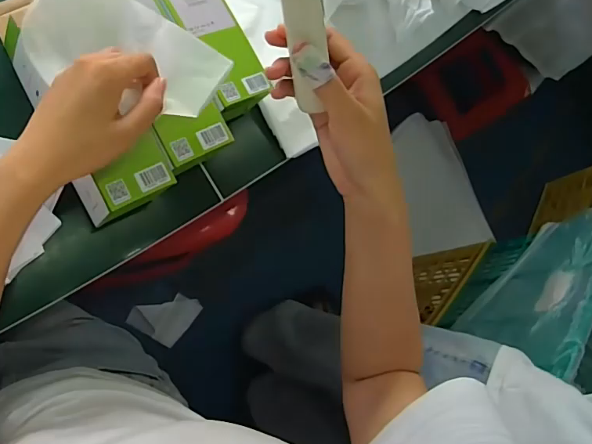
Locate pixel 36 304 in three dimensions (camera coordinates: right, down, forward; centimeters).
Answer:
(-22.1, 7.9, 37.6)

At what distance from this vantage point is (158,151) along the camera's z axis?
0.371 metres

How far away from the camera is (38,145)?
0.265 m

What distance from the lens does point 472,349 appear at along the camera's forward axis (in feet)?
2.115

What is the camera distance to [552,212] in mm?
1852

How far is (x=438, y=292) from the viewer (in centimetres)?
133.0

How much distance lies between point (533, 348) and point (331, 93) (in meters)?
0.633

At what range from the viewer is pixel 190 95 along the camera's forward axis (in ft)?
1.202

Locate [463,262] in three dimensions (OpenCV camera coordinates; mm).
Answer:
(445, 113, 1214)

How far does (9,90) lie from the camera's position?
368 millimetres

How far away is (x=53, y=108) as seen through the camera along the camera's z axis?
0.277 metres

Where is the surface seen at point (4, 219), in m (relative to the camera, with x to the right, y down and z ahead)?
(-0.180, 0.002, 0.263)

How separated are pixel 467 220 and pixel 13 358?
1.659 m

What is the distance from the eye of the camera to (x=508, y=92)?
4.496 ft
